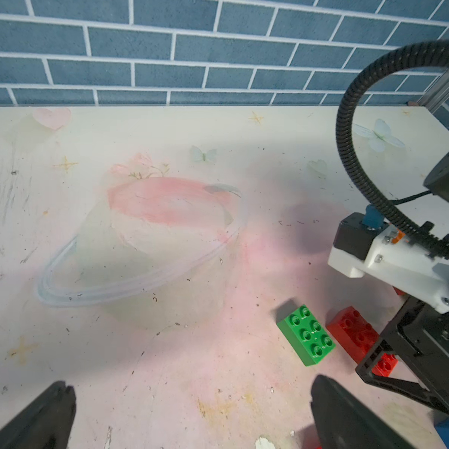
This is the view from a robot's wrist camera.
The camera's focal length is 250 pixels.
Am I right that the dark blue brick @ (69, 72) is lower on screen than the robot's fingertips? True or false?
false
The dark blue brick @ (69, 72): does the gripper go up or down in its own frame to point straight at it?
up
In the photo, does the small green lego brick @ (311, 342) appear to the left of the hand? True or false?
false
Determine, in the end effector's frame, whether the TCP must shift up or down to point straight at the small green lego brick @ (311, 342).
down
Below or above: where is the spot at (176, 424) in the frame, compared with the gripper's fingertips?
below
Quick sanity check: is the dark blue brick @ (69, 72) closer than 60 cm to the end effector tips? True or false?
true
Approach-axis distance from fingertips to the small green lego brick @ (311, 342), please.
0.119 m
